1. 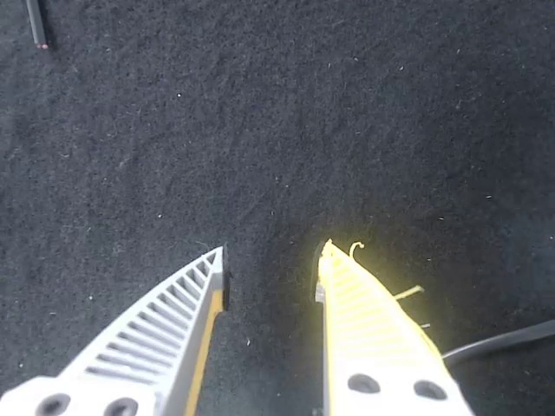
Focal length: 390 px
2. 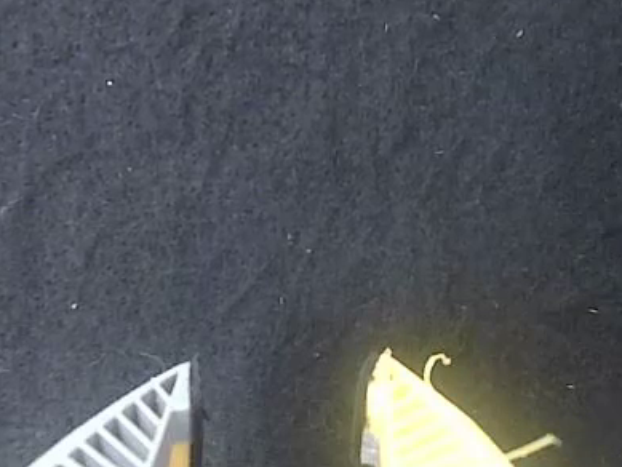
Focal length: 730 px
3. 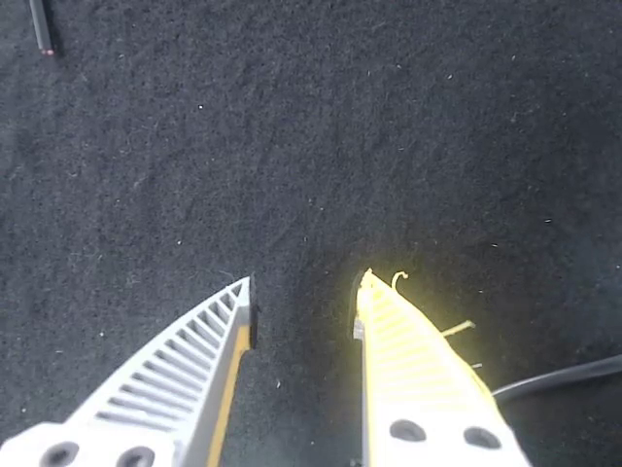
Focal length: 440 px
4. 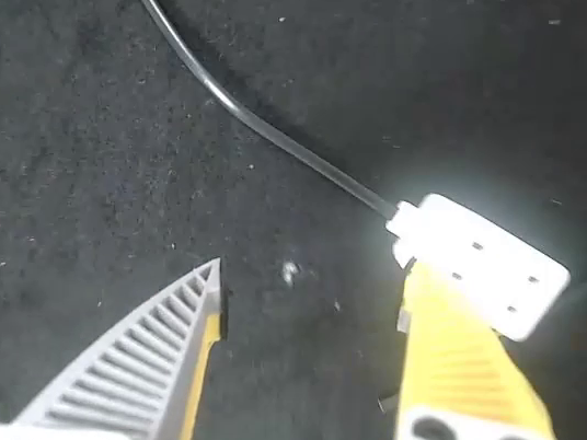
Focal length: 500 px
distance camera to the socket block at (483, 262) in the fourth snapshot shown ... 0.162 m
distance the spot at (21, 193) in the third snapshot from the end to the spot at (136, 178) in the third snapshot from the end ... 0.026 m
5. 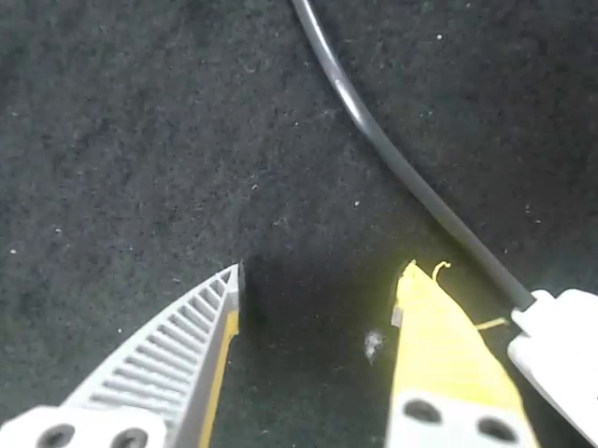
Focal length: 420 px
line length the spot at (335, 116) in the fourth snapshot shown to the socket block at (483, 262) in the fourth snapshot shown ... 0.068 m
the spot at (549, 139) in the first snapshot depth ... 0.154 m
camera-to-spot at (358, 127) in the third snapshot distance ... 0.162 m
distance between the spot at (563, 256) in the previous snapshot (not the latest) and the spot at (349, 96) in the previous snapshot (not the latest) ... 0.094 m
